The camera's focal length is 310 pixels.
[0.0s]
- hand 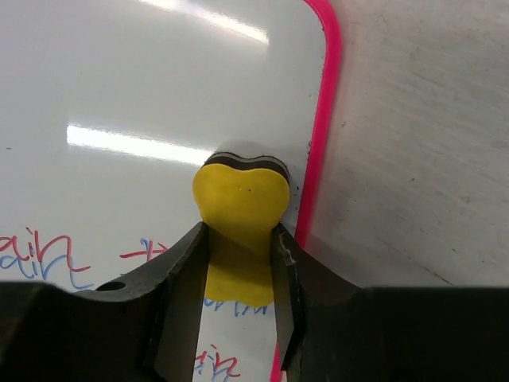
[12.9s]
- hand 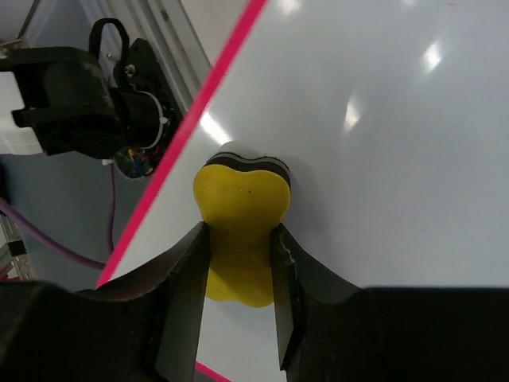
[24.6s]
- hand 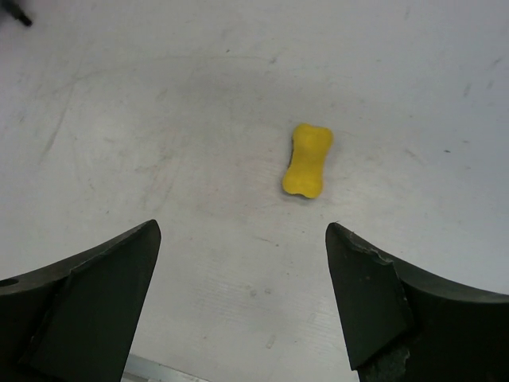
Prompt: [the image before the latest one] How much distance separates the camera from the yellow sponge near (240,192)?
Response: 127 mm

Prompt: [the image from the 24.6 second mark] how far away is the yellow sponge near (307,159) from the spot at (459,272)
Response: 194 mm

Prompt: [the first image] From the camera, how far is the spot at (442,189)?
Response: 112 mm

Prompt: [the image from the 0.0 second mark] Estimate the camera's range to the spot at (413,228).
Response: 122 mm

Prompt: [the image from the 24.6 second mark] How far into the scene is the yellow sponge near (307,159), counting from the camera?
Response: 310 mm

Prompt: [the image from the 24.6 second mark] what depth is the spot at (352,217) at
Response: 323 mm

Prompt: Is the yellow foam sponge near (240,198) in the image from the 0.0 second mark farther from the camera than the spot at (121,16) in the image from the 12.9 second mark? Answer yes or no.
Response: no

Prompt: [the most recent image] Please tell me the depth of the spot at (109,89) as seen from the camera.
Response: 343 mm

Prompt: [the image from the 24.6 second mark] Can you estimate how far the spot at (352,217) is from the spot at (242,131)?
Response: 148 mm

